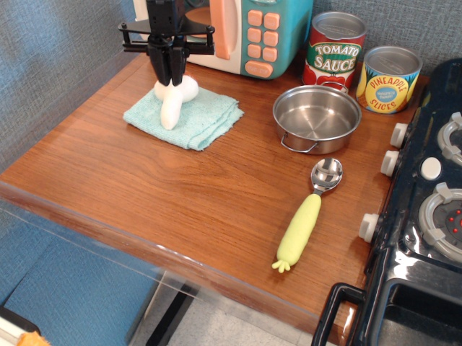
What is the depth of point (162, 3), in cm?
43.5
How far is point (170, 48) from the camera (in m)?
0.481
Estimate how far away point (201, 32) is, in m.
0.460
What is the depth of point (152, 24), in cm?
45.4
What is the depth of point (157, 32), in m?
0.461
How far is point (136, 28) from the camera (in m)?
0.469
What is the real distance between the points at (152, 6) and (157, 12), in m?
0.008
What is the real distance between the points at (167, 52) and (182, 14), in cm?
4.4
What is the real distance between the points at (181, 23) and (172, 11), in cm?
3.3
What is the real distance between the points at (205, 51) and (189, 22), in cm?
3.5
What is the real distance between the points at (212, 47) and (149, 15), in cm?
7.3
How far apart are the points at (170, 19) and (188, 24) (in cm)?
2.8
